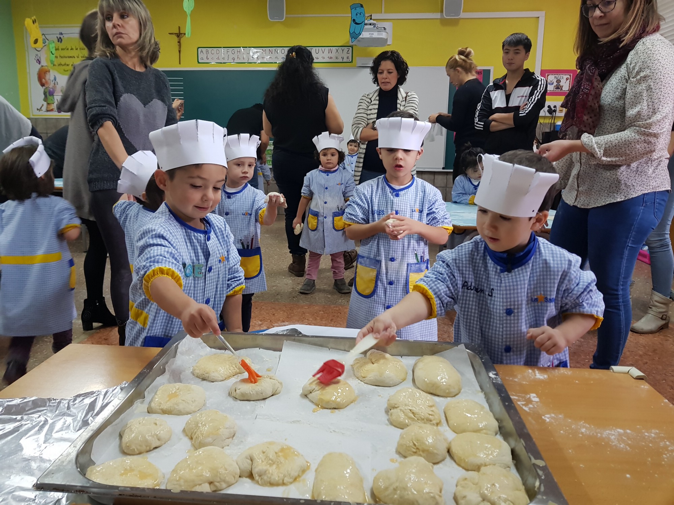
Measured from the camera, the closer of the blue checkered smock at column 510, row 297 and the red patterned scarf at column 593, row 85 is the blue checkered smock.
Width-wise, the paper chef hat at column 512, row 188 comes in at 0.15 metres.
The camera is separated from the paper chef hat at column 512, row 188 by 1.32 metres.
